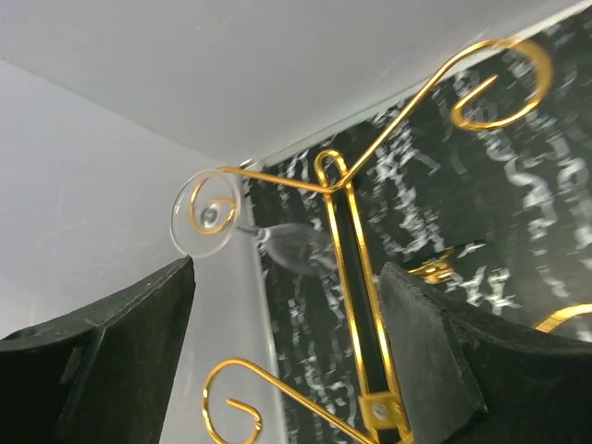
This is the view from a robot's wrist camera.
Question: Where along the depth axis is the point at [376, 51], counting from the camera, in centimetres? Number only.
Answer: 47.4

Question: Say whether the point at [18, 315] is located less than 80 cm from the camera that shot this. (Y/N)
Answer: Y

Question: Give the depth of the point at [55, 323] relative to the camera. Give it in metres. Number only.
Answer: 0.084

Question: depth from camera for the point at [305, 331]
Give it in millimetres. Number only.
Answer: 532

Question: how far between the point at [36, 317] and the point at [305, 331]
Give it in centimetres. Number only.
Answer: 33.3

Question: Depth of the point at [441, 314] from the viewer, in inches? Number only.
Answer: 3.5

